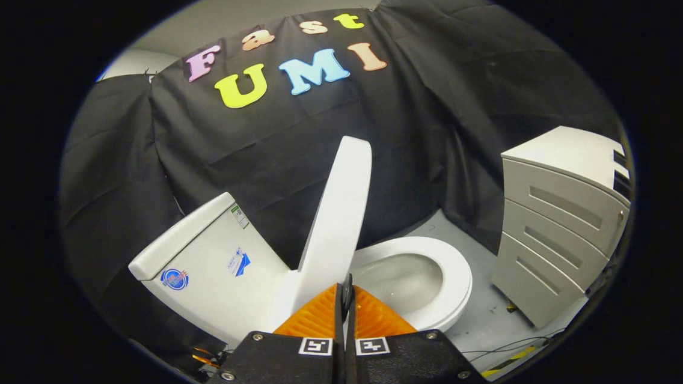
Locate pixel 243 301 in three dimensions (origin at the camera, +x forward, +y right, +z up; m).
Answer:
(0.309, -0.206, -0.253)

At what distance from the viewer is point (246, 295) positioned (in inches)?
12.87

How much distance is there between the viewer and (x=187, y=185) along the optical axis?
2.760 feet

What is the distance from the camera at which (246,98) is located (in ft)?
2.74

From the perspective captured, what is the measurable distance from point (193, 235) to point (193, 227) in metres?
0.02

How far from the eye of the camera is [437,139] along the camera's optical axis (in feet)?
3.39

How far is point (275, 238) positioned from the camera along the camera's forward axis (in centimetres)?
101.6

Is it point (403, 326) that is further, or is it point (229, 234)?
point (229, 234)

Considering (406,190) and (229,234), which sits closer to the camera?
(229,234)

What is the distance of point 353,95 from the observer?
36.58 inches

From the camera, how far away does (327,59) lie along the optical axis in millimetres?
855

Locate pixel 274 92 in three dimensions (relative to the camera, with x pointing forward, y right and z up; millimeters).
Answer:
(858, -351, 598)

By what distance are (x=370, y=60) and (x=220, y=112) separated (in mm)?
885

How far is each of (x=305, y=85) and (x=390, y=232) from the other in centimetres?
107.8

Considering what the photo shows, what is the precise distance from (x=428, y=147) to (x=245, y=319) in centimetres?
121.2

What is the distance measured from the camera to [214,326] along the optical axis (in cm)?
20.3

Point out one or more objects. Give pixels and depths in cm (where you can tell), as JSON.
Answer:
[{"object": "grey drawer cabinet", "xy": [559, 220]}, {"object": "white lid", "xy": [339, 214]}, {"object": "grey floor", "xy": [487, 322], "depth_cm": 39.8}, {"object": "yellow-black strip", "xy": [515, 356]}]

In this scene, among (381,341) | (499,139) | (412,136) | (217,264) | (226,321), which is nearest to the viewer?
(381,341)
